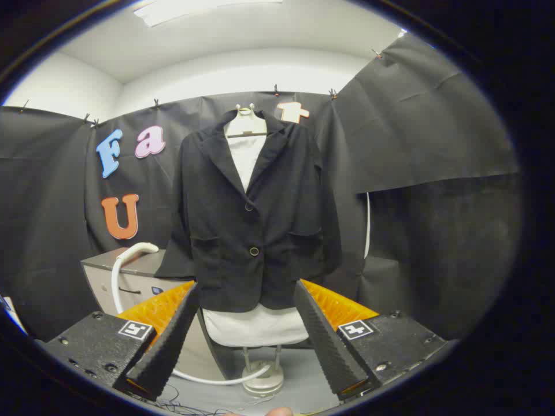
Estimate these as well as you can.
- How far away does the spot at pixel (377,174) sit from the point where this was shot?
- around 77.1 cm
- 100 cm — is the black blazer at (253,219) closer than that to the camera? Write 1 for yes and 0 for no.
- 1
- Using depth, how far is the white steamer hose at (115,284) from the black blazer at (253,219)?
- around 50.7 cm
